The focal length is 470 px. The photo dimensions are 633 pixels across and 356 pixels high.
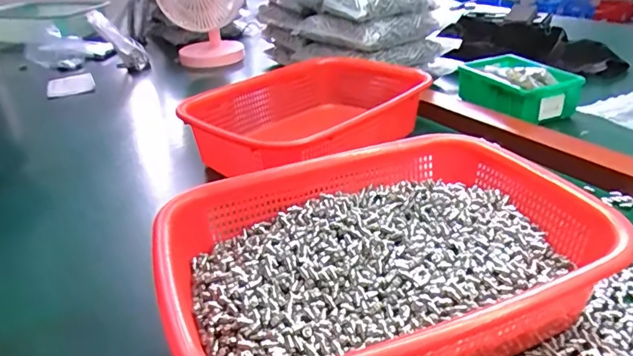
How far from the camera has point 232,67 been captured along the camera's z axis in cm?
100.7

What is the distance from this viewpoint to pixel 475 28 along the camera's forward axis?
933 mm

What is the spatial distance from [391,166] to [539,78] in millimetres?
350

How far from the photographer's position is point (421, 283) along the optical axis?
31.0 centimetres

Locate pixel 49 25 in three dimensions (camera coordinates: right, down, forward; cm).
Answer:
(-56.8, -32.5, 100.9)

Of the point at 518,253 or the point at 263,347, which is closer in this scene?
the point at 263,347

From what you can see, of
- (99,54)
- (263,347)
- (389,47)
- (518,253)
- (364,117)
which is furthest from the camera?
(99,54)

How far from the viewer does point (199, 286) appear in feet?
1.08

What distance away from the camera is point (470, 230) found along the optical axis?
0.35 m

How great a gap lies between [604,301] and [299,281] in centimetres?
21.6

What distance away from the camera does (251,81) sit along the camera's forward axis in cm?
62.5

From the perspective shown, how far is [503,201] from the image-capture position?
38.6 cm

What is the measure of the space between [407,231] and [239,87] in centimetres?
34.2

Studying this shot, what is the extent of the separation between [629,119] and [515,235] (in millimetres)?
378

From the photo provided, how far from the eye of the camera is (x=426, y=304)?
0.29m

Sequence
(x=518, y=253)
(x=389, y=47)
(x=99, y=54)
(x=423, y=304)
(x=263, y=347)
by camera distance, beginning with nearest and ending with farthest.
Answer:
(x=263, y=347) → (x=423, y=304) → (x=518, y=253) → (x=389, y=47) → (x=99, y=54)

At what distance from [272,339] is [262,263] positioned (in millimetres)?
64

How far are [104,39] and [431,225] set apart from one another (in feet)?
3.05

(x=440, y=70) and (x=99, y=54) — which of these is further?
(x=99, y=54)

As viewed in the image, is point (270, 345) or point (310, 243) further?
point (310, 243)

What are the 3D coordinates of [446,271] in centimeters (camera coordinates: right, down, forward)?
(8.6, 6.2, 31.3)

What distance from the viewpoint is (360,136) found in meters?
0.52

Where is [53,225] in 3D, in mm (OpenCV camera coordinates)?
(-280, 50, 506)
